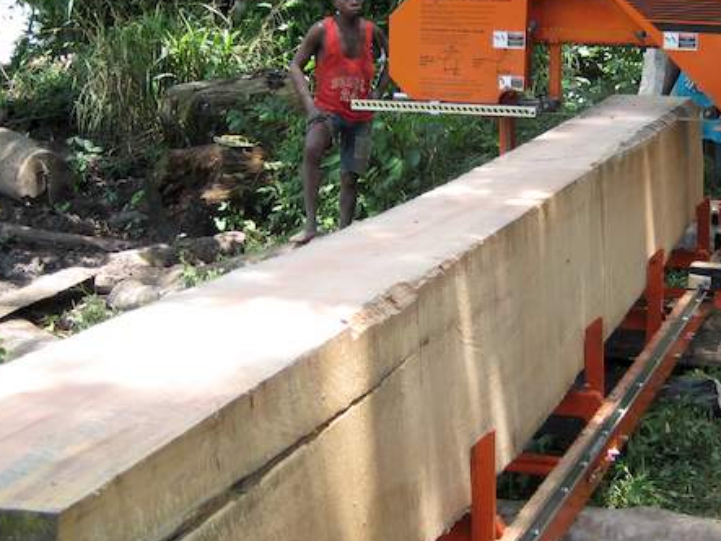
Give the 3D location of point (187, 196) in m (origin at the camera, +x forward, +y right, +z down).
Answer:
(10.25, -1.24, -0.54)

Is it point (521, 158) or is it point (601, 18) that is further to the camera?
point (601, 18)

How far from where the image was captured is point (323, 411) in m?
2.71

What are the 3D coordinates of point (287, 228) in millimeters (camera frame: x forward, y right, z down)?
(9417, -486, -278)

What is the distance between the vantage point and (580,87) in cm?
978

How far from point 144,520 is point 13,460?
0.71ft

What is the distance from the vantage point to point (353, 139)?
8.16 m

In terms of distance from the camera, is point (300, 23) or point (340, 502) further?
point (300, 23)

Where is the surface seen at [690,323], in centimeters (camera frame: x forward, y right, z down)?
(561, 134, 22)

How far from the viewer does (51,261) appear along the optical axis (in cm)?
938

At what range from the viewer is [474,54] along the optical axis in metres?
6.08

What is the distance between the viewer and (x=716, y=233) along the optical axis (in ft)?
21.5

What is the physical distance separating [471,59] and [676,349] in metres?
1.63

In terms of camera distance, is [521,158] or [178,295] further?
[521,158]

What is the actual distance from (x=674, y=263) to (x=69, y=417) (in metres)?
4.59

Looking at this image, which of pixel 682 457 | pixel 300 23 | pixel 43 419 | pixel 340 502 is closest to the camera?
pixel 43 419

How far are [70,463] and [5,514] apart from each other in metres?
0.19

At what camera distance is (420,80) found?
20.5 ft

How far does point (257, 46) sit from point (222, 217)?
275 centimetres

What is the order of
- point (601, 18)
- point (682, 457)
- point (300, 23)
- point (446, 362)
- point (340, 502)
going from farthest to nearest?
1. point (300, 23)
2. point (601, 18)
3. point (682, 457)
4. point (446, 362)
5. point (340, 502)

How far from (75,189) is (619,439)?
287 inches

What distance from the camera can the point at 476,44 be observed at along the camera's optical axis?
6.07 m

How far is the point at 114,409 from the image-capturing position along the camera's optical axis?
7.86 ft
